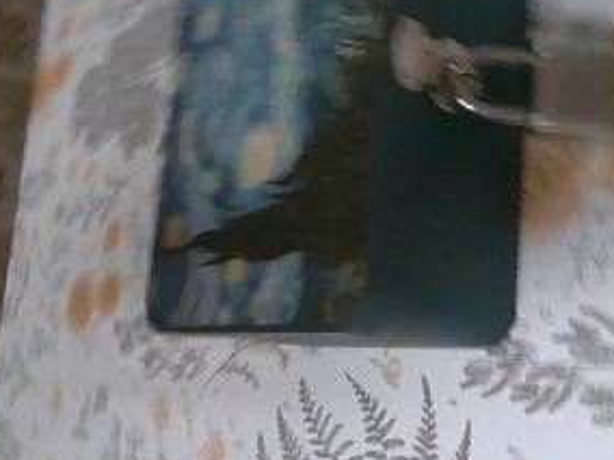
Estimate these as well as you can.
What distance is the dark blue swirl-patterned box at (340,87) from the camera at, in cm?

The depth is 26.9 centimeters.

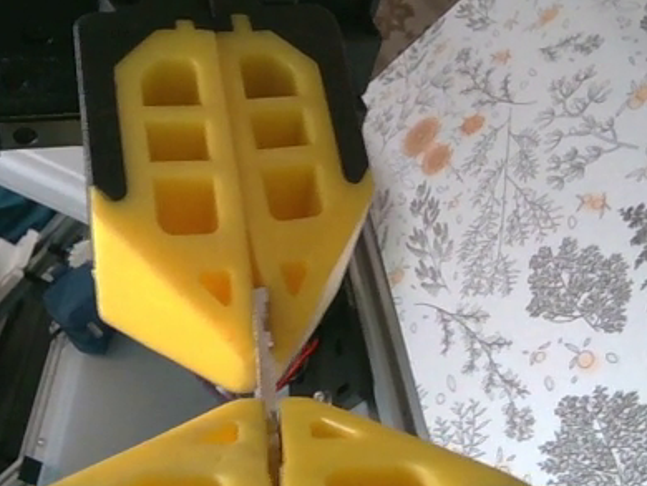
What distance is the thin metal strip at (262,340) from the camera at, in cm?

The depth is 10.1 centimeters.

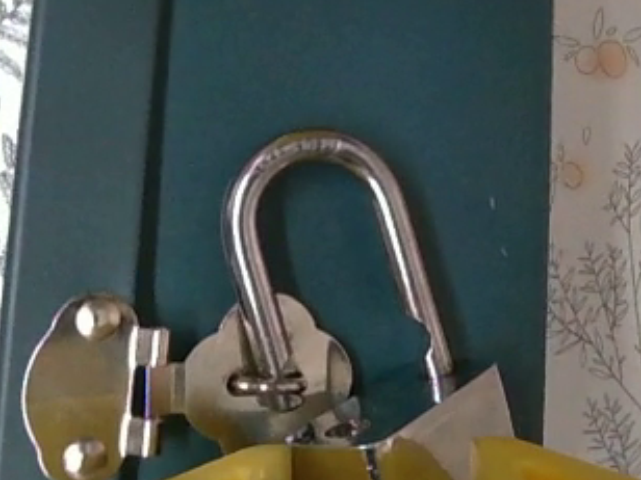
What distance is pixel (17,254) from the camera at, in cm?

The depth is 10.3 centimeters.

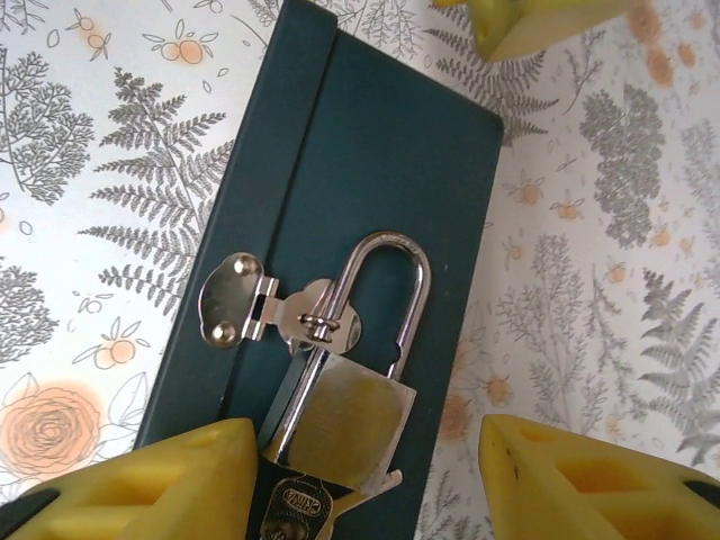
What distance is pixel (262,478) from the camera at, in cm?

The depth is 10.5 centimeters.

